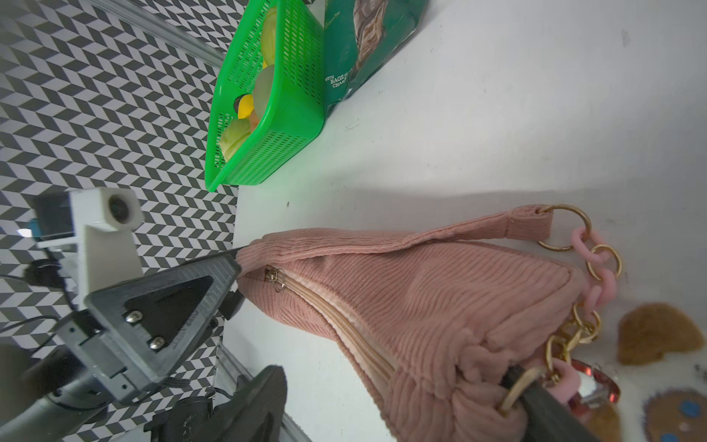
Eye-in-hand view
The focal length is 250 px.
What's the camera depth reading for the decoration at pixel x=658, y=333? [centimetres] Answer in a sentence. I'd estimate 12.7 cm.
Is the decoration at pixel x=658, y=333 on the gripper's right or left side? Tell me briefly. Going by the photo, right.
